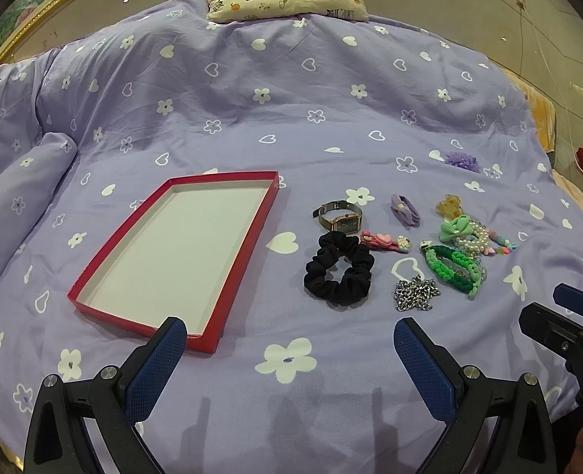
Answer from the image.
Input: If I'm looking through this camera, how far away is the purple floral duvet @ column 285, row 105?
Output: About 54.1 centimetres.
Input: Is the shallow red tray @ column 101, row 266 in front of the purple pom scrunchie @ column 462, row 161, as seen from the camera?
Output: Yes.
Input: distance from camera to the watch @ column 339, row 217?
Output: About 28.7 centimetres.
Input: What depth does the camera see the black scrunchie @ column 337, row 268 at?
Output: About 24.6 centimetres.
